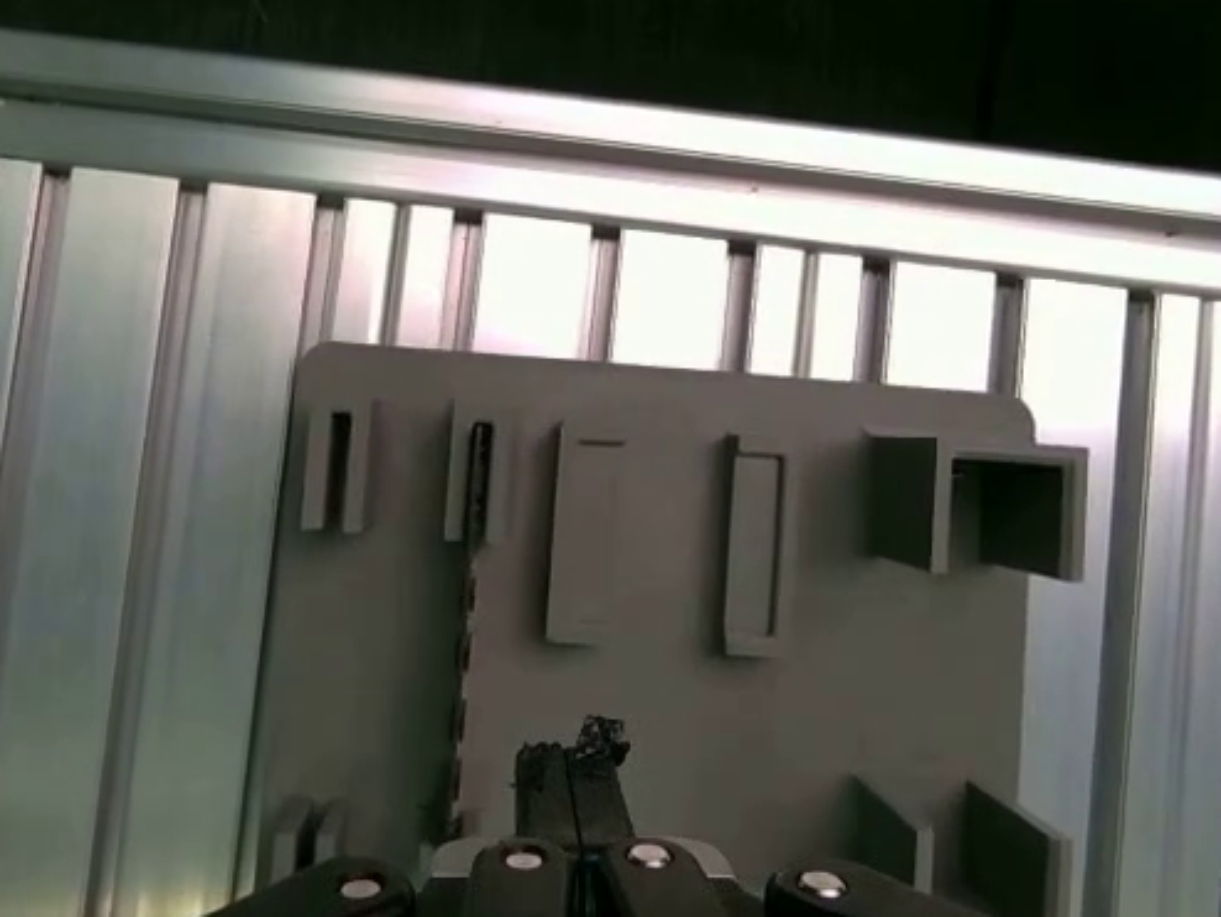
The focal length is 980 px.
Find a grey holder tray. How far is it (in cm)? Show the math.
Location: (762, 569)
Edge pixels: (273, 602), (1022, 667)
Span in the image = sqrt((1022 - 273)**2 + (667 - 602)**2) = 752 px
True span ~ 20.9 cm
Distance from the camera = focal length * true span / span in the image = 980 * 20.9 / 752 = 27.2 cm
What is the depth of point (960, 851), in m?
0.264
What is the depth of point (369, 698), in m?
0.266
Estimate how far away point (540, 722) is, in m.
0.266
